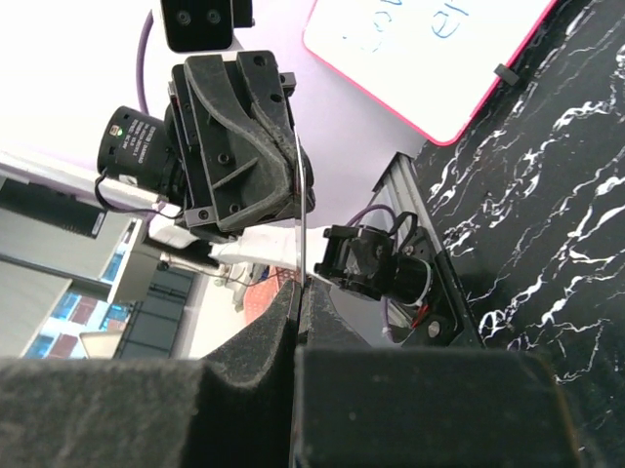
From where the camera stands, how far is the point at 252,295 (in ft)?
3.673

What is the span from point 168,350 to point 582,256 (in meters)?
2.515

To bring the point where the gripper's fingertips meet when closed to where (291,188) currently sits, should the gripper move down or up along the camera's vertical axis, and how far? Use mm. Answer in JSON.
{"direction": "up", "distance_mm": 39}

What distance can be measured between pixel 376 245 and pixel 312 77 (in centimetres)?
34.6

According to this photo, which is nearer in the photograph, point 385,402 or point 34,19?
point 385,402

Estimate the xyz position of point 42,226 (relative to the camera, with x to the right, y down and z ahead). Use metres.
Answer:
(-1.969, -0.053, 3.124)

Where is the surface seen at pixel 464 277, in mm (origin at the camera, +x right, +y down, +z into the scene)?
(180, 51, 495)

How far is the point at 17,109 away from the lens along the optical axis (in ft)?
2.383

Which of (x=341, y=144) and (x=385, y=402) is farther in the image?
(x=341, y=144)

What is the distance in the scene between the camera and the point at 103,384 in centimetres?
3.2

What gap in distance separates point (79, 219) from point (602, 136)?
3.251 feet

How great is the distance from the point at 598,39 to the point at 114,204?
78.1 cm

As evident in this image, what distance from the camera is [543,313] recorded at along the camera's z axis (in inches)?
14.72

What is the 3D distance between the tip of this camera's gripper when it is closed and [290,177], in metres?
0.059

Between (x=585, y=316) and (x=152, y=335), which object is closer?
(x=585, y=316)

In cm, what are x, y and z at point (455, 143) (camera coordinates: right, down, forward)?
(21.1, -13.3, 61.9)

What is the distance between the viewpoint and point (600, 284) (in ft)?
1.088

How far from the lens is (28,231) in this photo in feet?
10.000

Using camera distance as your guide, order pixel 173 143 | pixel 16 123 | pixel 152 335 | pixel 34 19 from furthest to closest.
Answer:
pixel 152 335 > pixel 16 123 > pixel 34 19 > pixel 173 143

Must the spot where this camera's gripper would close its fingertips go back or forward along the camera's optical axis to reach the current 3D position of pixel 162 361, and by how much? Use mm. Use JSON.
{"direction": "back", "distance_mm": 116}

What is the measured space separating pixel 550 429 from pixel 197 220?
23.5 centimetres

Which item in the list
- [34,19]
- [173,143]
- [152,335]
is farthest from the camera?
[152,335]

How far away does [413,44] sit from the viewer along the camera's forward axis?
0.574 metres

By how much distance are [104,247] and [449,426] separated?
358.4 centimetres

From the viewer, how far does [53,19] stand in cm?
64.3

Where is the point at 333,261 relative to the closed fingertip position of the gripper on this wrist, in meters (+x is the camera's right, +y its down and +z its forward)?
(0.029, 0.015, 0.364)

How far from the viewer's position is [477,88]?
21.50 inches
